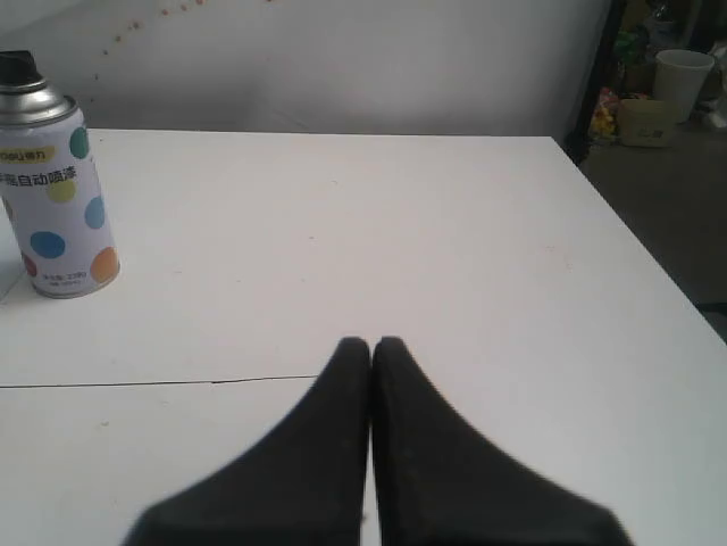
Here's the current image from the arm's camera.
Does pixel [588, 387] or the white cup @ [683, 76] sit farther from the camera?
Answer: The white cup @ [683, 76].
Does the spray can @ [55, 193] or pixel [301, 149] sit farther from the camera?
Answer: Pixel [301, 149].
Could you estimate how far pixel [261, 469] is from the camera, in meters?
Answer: Somewhere near 0.067 m.
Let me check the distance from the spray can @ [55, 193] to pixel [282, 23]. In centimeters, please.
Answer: Best guess: 41.8 cm.
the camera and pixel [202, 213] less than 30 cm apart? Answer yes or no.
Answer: no
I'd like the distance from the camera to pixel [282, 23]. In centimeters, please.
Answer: 68.9 cm.
